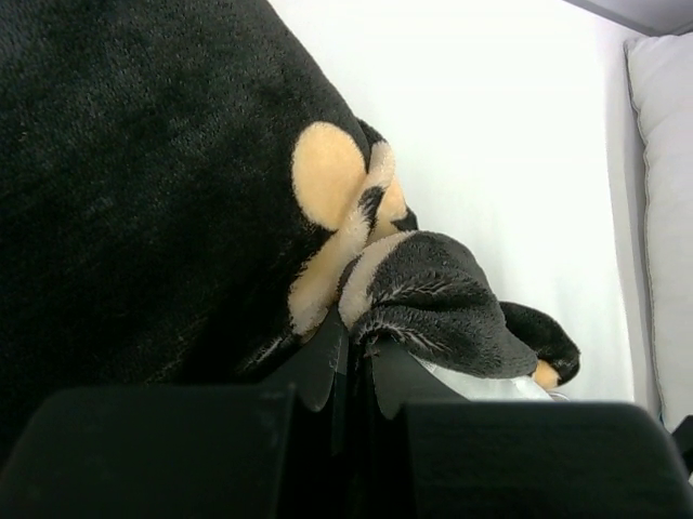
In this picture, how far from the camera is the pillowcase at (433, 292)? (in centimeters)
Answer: 13.2
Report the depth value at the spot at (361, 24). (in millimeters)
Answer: 386
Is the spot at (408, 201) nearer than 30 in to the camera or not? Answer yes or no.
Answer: yes
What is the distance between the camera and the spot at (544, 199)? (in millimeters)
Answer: 482
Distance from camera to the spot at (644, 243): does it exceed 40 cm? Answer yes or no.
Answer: yes
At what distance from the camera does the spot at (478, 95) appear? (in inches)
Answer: 17.6
